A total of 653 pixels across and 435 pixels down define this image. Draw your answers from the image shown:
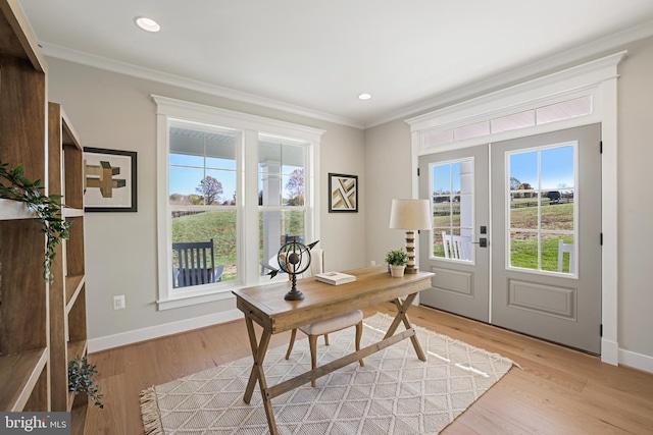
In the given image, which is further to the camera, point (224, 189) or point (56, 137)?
point (224, 189)

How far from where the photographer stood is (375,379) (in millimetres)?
2227

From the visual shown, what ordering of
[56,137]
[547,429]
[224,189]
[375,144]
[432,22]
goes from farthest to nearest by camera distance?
1. [375,144]
2. [224,189]
3. [432,22]
4. [547,429]
5. [56,137]

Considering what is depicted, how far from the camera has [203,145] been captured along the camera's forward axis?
3.37m

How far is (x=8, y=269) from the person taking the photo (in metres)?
0.92

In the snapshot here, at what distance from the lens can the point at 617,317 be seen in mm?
2426

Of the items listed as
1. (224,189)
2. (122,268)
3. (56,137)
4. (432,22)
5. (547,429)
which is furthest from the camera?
(224,189)

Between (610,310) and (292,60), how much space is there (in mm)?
3482

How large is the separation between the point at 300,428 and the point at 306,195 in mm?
2908

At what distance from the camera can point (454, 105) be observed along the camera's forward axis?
11.3 feet

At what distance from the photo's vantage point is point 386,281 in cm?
225

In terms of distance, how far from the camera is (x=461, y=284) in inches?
137

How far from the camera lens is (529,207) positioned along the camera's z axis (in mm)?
2947

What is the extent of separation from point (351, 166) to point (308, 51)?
7.06 feet

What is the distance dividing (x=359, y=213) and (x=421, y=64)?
2324 mm

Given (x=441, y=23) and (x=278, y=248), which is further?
(x=278, y=248)

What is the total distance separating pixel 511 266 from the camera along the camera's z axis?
3.09 m

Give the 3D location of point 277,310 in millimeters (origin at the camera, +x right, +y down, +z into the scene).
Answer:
(-274, 515, 1641)

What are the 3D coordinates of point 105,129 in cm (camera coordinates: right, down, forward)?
(-203, -81, 271)

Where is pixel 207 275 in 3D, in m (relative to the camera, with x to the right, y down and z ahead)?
(-1.37, 0.67, 3.41)

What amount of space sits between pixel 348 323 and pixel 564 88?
2839 mm

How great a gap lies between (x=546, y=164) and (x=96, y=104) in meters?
4.22
